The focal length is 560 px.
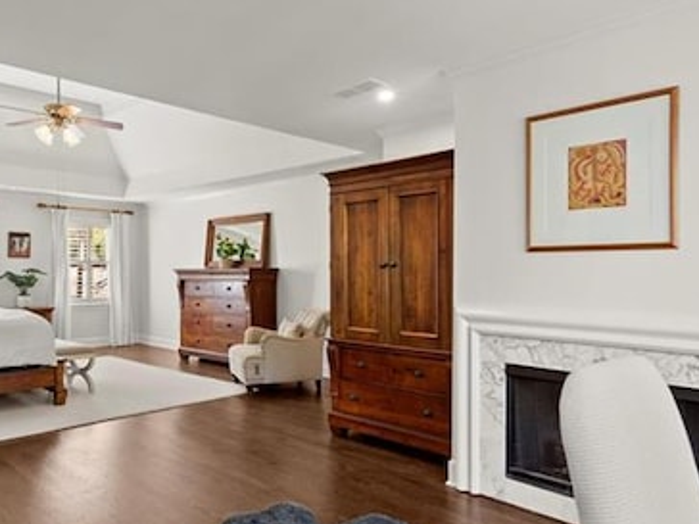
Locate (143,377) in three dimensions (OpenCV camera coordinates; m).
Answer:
(-2.55, 1.41, 6.64)

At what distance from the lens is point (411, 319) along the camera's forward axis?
4.05 metres

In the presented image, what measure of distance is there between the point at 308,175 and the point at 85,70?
13.2 ft

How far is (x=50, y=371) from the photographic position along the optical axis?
5.23 metres

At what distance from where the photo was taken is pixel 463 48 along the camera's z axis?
3279 mm

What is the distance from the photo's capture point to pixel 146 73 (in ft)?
11.4

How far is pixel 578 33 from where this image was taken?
120 inches

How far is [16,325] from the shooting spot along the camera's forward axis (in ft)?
16.5

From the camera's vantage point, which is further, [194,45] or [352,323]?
[352,323]

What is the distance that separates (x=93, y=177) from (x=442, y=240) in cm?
714

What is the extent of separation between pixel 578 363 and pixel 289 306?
4833 mm

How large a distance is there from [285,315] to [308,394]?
64.0 inches

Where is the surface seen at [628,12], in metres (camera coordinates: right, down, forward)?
(1.33, -1.21, 2.84)

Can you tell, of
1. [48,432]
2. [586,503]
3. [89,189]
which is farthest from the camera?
[89,189]

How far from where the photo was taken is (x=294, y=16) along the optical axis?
2775mm

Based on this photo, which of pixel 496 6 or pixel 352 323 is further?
pixel 352 323

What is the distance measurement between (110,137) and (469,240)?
7.21 meters

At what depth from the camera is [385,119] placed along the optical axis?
4.82 metres

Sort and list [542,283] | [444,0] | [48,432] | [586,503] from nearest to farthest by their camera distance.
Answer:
[586,503]
[444,0]
[542,283]
[48,432]

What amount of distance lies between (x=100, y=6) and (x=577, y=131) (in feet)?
8.14

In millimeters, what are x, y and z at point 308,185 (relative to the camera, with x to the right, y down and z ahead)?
(-572, -1009, 7297)

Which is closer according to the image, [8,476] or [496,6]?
[496,6]

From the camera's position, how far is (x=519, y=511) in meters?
3.24
